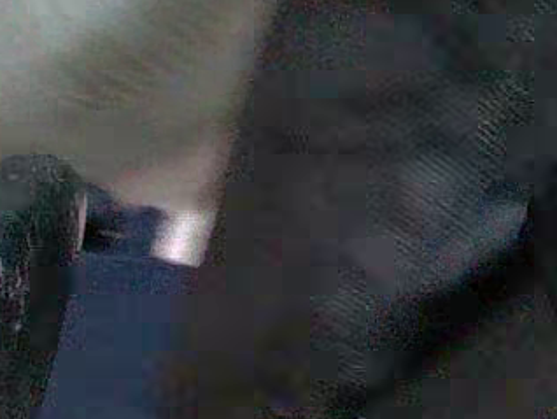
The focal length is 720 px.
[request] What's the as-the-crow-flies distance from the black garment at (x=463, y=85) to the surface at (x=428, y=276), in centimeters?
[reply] 2.9 centimeters.
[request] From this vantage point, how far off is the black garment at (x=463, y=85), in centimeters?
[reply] 9.9 centimeters.
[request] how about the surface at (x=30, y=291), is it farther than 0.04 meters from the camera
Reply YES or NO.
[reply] YES.
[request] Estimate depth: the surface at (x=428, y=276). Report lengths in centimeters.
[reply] 10.8 centimeters.
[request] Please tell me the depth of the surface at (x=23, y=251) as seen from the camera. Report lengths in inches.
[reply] 3.0 inches.
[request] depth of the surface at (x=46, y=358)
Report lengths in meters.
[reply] 0.087 meters.
